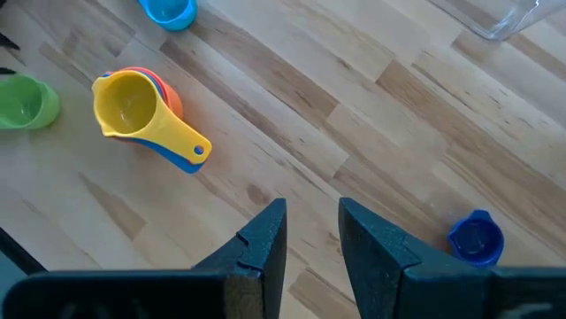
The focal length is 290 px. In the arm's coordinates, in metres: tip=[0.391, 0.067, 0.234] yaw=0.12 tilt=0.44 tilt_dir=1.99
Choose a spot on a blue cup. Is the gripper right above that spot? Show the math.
Blue cup: pixel (172, 13)
Going straight down, the gripper lands at: (323, 187)
Offset right in the picture ≈ -0.197 m
Offset up in the picture ≈ 0.223 m
Picture right, in the arm's axes = (cos(yaw), sin(yaw)) = (cos(0.12), sin(0.12)) = (0.993, 0.120)
Picture up, in the arm's axes = (-sin(yaw), cos(yaw)) = (-0.120, 0.993)
Move = offset right × picture right + offset up × picture up = -0.197 × (0.993, 0.120) + 0.223 × (-0.120, 0.993) = (-0.222, 0.198) m
Goal = tip + move = (0.391, 0.067) + (-0.222, 0.198) = (0.169, 0.265) m
Distance to move = √((-0.222)² + 0.198²) = 0.297 m
Lined up (within 0.02 m)? 0.297 ≥ 0.02, so no
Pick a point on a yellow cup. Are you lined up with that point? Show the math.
Yellow cup: pixel (134, 115)
Going straight down, the gripper lands at: (323, 187)
Offset right in the picture ≈ -0.223 m
Offset up in the picture ≈ 0.083 m
Picture right, in the arm's axes = (cos(yaw), sin(yaw)) = (cos(0.12), sin(0.12)) = (0.993, 0.120)
Picture up, in the arm's axes = (-sin(yaw), cos(yaw)) = (-0.120, 0.993)
Move = offset right × picture right + offset up × picture up = -0.223 × (0.993, 0.120) + 0.083 × (-0.120, 0.993) = (-0.231, 0.056) m
Goal = tip + move = (0.391, 0.067) + (-0.231, 0.056) = (0.160, 0.123) m
Distance to move = √((-0.231)² + 0.056²) = 0.238 m
Lined up (within 0.02 m)? 0.238 ≥ 0.02, so no
